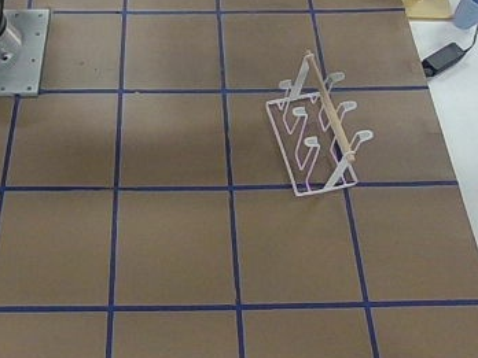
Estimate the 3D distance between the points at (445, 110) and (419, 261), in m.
0.433
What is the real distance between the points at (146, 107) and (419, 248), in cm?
63.4
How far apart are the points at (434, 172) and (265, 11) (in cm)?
54.8
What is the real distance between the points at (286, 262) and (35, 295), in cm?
48.4
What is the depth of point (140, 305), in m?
0.951
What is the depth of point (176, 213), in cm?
103.6
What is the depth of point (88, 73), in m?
1.211
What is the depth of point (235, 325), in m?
0.931
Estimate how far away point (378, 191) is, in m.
1.055
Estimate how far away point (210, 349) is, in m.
0.910
